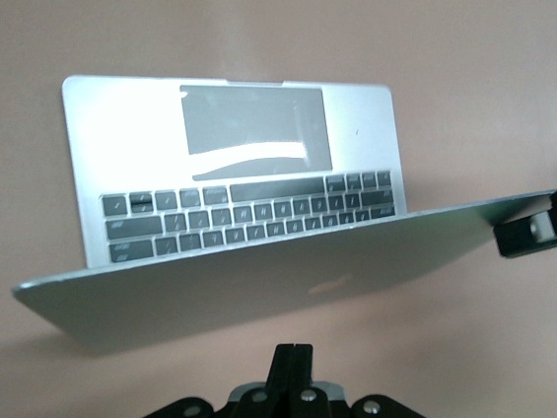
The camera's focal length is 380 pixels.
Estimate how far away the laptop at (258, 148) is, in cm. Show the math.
True span ≈ 30.5 cm
Edges: (74, 174), (395, 130)
Apparent span = √((395 - 74)² + (174 - 130)²) = 324 px
Depth = focal length × true span / apparent span = 380 × 30.5 / 324 = 35.8 cm
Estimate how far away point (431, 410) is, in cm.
43.5
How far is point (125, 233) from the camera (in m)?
0.303
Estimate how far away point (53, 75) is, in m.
0.290
